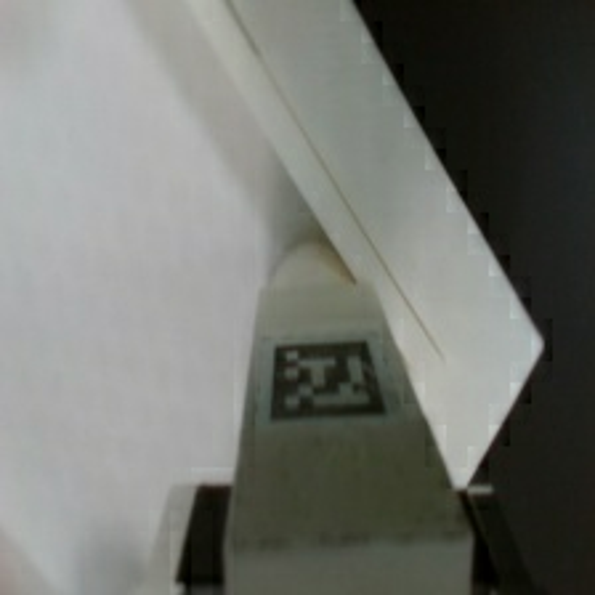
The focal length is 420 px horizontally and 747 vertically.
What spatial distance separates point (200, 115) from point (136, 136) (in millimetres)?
20

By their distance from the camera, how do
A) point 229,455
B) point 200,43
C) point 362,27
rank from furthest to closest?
point 229,455
point 200,43
point 362,27

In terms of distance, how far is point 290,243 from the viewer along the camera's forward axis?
0.138 m

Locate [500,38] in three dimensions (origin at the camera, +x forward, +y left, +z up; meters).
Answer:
(0.131, -0.062, 0.045)

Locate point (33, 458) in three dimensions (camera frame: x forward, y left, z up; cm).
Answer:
(14.6, 9.3, -3.2)

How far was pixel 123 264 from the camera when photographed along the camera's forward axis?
137 mm

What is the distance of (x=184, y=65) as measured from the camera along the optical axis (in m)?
0.128

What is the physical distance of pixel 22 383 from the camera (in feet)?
0.467

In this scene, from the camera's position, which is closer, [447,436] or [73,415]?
[447,436]

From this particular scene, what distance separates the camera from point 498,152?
136 millimetres

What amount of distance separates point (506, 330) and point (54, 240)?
0.138 m

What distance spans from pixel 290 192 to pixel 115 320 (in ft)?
0.207

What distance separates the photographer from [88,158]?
132mm

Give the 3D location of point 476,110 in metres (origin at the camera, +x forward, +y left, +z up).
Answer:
(0.134, -0.056, 0.033)

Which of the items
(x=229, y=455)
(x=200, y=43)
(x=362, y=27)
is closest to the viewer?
(x=362, y=27)

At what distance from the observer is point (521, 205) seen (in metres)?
0.139

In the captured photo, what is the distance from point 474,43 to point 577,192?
0.046 meters

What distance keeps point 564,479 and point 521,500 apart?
1.6 cm

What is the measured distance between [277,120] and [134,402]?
79 millimetres

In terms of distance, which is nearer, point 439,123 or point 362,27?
point 362,27

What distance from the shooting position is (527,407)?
0.493ft

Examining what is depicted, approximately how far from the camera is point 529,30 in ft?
0.431

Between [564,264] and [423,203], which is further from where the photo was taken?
[564,264]
